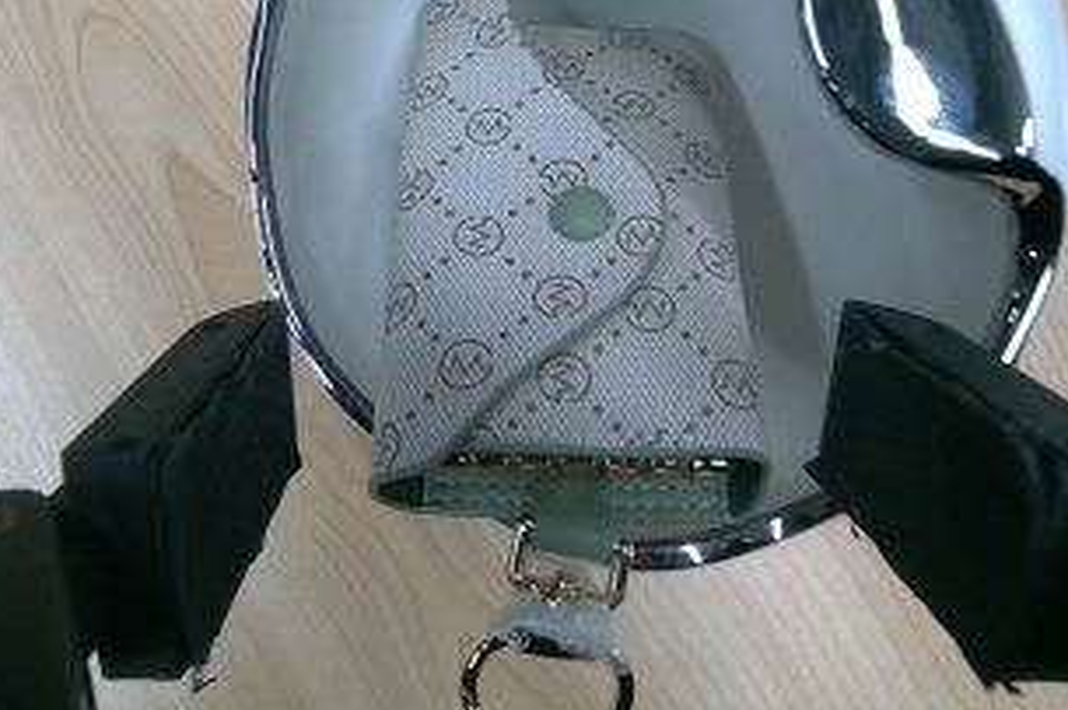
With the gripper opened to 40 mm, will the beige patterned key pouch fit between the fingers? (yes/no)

No

